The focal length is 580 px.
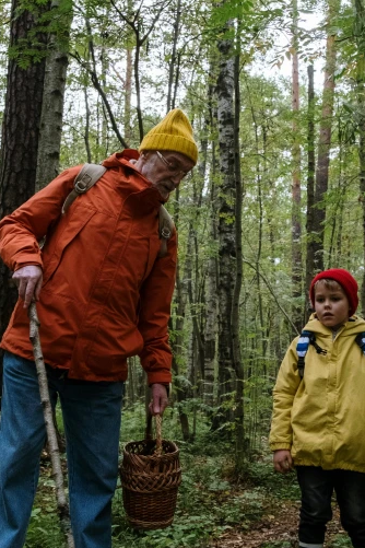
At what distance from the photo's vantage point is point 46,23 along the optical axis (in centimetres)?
641

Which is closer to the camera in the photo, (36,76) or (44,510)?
(44,510)

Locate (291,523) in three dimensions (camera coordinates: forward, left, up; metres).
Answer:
(5.12, -0.99, -2.27)

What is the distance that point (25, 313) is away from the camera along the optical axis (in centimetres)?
311

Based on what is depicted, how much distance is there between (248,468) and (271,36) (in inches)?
245

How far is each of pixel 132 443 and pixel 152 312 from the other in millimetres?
1171

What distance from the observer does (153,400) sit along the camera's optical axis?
363 cm

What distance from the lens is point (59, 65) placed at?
20.6 ft

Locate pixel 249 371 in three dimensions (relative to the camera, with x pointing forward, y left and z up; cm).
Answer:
(1782, -209, -303)

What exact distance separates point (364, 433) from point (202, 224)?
26.7ft

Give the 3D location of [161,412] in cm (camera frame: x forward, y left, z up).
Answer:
(368, 14, -89)

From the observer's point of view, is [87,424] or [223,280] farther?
[223,280]

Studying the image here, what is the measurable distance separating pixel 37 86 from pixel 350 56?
3.32 meters

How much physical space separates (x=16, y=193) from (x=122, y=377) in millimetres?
3701

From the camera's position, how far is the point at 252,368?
45.8 ft

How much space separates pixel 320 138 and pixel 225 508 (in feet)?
30.2

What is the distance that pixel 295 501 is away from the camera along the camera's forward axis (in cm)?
586

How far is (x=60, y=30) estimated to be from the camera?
5.24 metres

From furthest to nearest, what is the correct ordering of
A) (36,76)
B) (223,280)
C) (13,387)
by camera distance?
(223,280)
(36,76)
(13,387)

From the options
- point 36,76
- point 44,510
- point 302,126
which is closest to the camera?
point 44,510

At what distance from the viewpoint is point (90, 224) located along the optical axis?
126 inches

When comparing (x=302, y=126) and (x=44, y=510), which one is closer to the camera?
(x=44, y=510)

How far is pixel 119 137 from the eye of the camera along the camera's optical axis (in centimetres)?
528
